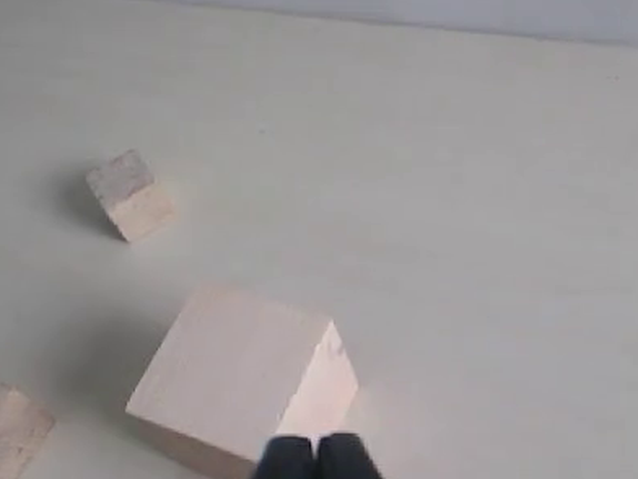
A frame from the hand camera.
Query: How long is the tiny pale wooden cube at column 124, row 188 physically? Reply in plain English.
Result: Maybe 0.054 metres.
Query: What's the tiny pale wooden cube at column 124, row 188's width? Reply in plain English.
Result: Maybe 0.037 metres.
